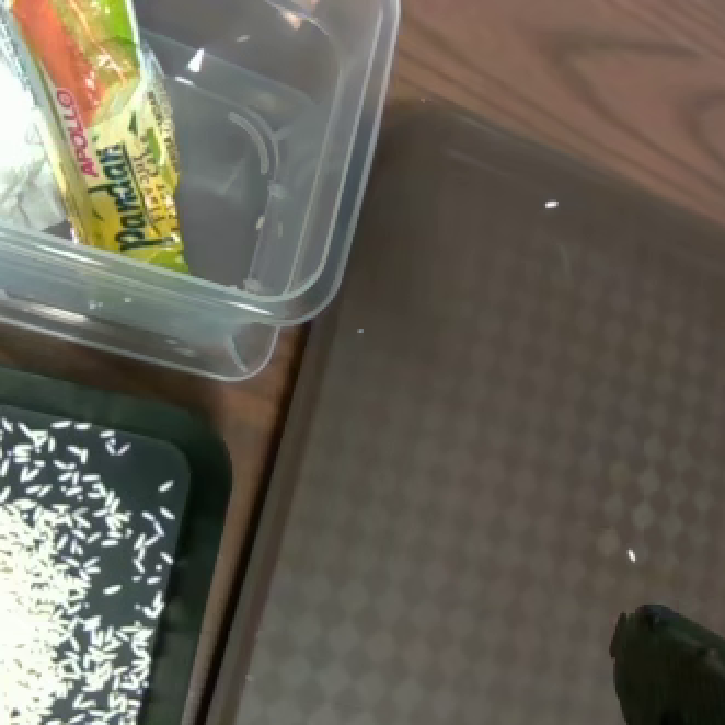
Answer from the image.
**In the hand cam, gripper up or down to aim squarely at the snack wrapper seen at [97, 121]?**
up

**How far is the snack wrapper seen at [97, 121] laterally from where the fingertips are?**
left 3.0 inches

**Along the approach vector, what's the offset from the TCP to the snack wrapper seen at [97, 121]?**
8.5 inches

